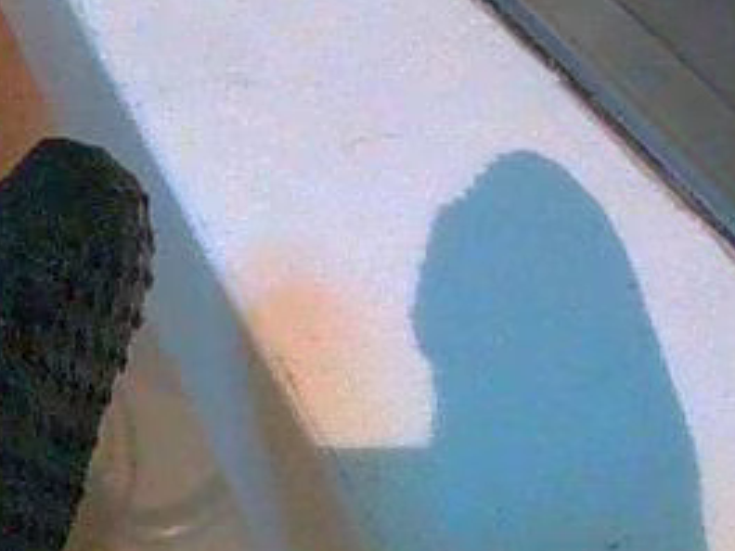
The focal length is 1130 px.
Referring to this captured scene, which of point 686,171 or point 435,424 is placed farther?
point 686,171

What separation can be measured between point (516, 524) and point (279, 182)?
56mm

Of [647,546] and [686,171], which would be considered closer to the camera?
[647,546]

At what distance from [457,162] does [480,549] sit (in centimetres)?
5.9

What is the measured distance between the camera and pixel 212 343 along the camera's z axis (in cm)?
14.6

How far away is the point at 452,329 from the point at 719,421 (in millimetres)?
33

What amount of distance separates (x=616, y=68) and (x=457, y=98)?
0.028m

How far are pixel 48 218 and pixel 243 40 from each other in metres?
0.093

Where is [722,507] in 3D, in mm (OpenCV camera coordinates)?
(38, 25, 121)

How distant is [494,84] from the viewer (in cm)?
17.1

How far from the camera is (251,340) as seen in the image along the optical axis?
134 mm

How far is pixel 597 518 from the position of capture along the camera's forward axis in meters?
0.121

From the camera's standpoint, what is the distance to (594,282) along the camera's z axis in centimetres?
14.5

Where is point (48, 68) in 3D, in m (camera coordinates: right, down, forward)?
(-0.056, -0.037, 0.197)

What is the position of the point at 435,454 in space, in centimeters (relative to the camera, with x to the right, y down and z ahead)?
(0.8, 1.9, 12.5)

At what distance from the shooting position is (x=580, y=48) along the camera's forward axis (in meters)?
0.179

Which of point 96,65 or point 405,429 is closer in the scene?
point 405,429

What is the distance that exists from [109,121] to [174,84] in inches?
0.48

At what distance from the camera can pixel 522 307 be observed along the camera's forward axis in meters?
0.141

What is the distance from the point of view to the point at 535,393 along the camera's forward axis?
0.132 m

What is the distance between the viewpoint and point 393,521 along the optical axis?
0.392 ft
